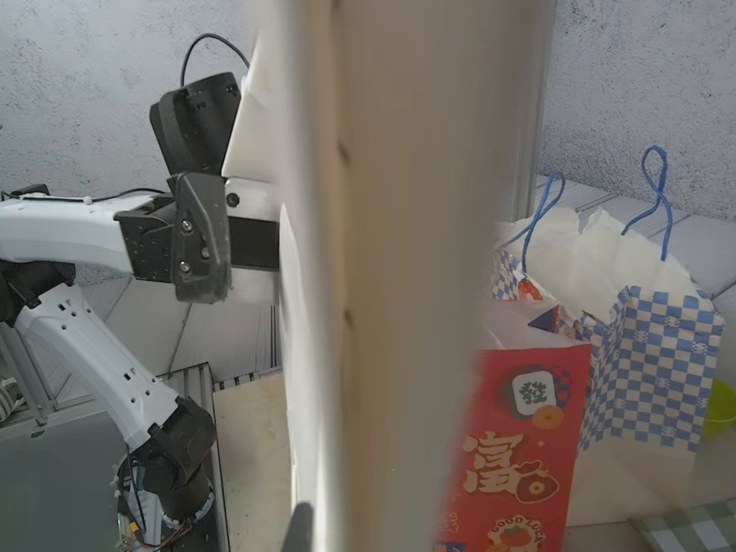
- can u tell if the red bag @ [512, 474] is left or right of gripper
A: left
B: right
- B
- Tell me how much farther the gripper must advance to line up with the red bag.
A: 0.05 metres
B: 0.11 metres
C: 0.22 metres
- C
